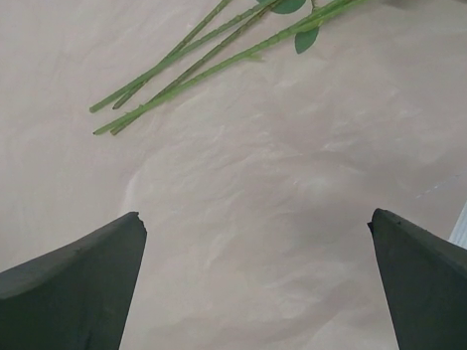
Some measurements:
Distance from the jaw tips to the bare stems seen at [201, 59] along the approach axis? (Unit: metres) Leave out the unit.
0.222

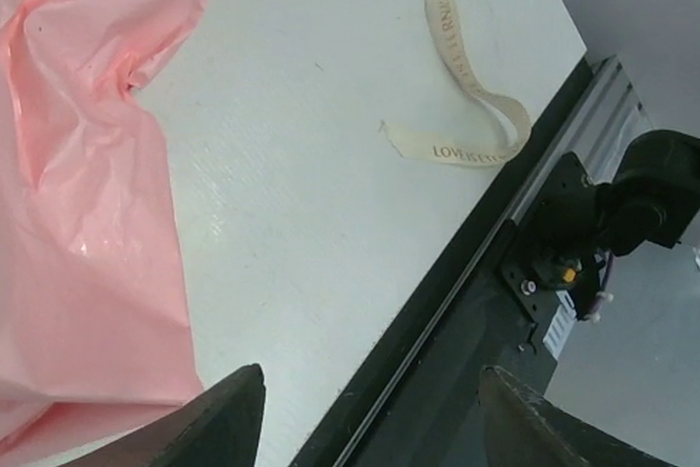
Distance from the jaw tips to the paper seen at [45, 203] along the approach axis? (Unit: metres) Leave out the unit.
0.099

